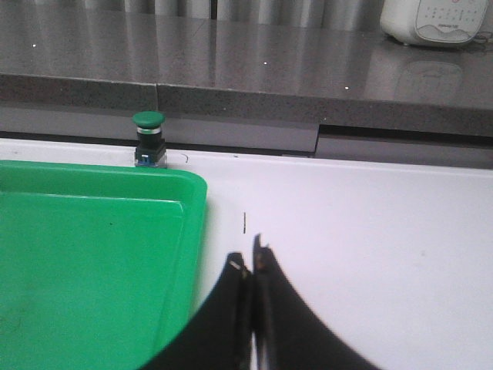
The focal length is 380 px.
1. If you were aiming the camera, would you swing it right or left to put the green button at pixel (149, 119) dead centre? Format: JSON
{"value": "left"}
2. In the camera view, which side of the green button at pixel (149, 119), right or left, faces toward the gripper? Format: JSON
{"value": "right"}
